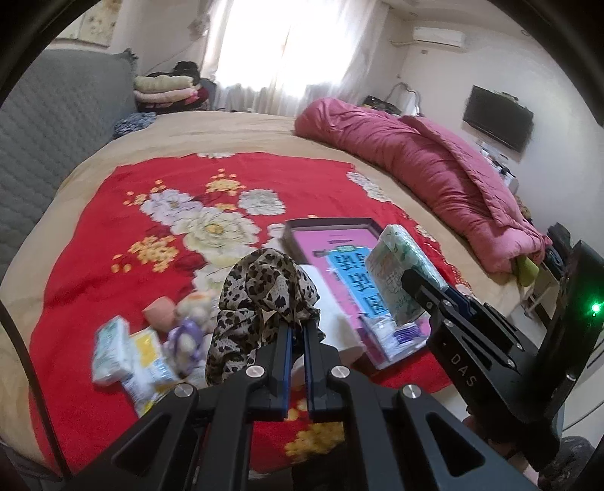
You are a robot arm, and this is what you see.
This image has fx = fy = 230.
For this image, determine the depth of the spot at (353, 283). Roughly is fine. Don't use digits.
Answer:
Thirty-nine centimetres.
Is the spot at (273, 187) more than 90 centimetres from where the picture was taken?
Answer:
No.
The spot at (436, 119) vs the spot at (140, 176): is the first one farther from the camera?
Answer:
Yes.
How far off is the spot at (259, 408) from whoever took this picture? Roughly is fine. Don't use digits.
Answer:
Six centimetres.
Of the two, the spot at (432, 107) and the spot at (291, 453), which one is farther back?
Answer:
The spot at (432, 107).
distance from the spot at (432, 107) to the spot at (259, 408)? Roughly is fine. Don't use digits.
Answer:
Three hundred thirty-three centimetres.
